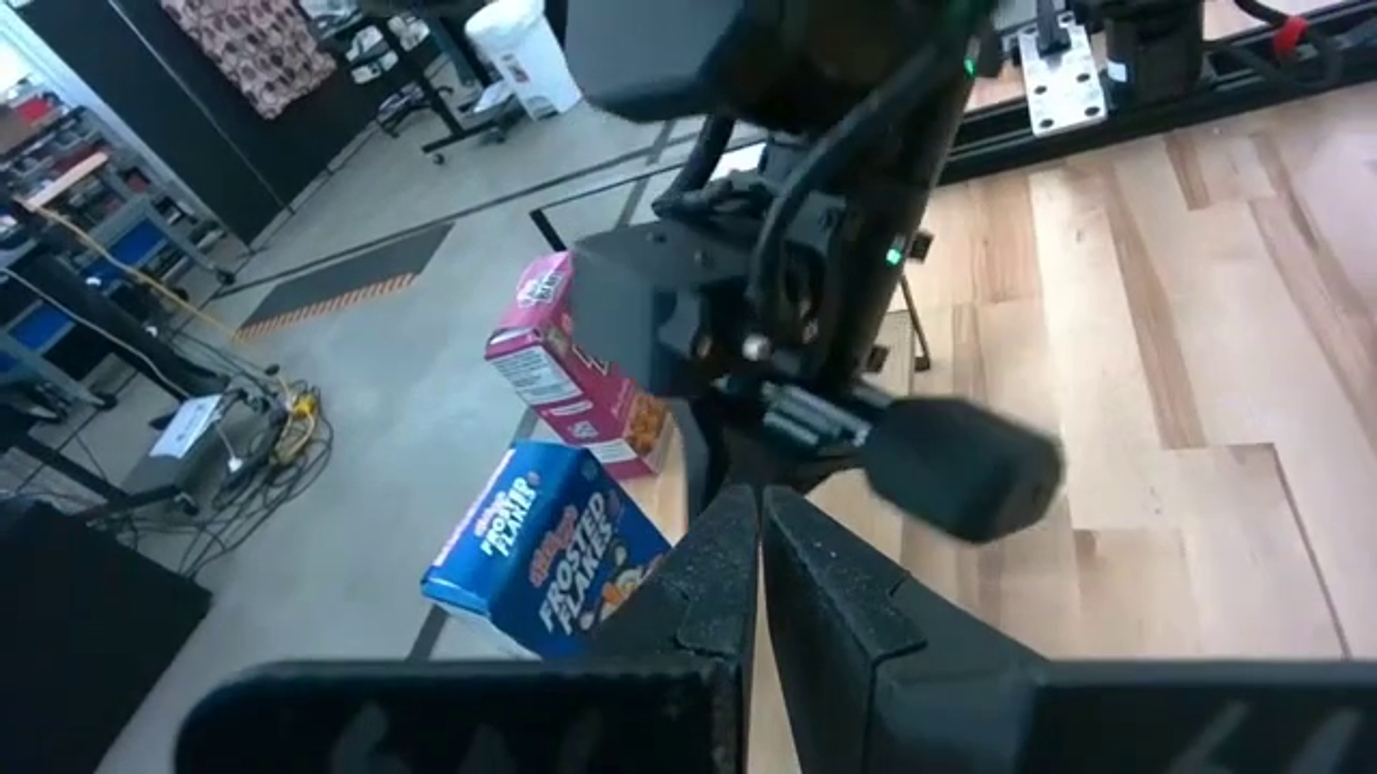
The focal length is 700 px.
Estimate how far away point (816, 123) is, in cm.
19.3
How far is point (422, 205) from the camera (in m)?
3.970
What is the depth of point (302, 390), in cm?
293.5
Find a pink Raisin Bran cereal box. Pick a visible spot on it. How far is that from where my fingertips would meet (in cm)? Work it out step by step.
Where the fingertips would meet: pixel (759, 515), depth ≈ 11.0 cm
Pink Raisin Bran cereal box: pixel (605, 418), depth ≈ 38.3 cm
Ahead = object depth − fingertip depth = 38.3 − 11.0 = 27.3 cm
Right of the fingertips ≈ -5.9 cm
Down from the fingertips ≈ -0.6 cm
Straight-line distance = √(ahead² + right² + down²) = √(27.3² + (-5.9)² + (-0.6)²) = 27.9 cm
